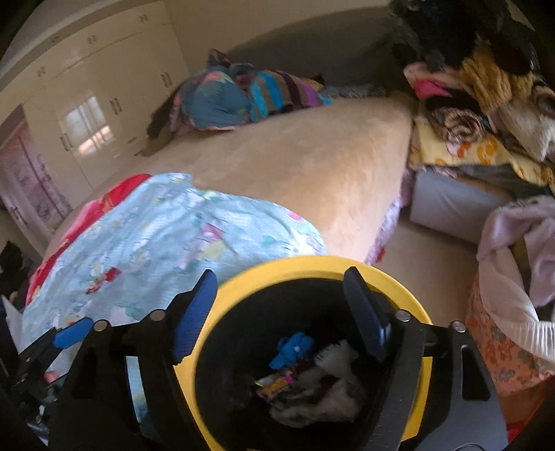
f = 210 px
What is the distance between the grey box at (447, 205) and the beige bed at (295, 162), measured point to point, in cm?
My estimate is 58 centimetres.
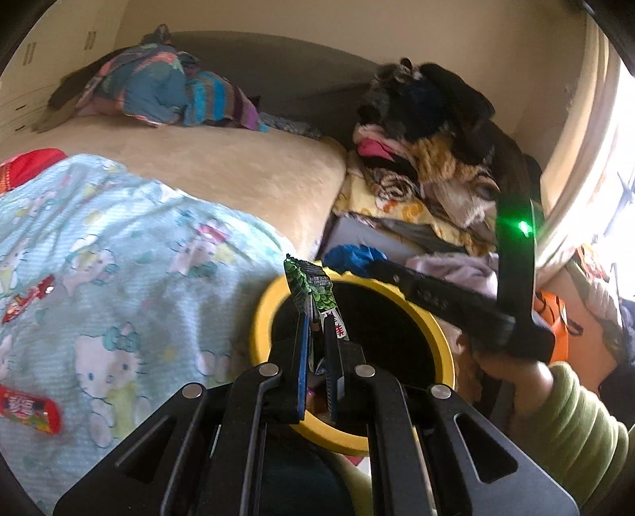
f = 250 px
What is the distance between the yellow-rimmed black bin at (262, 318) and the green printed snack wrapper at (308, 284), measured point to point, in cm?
My estimate is 13 centimetres.
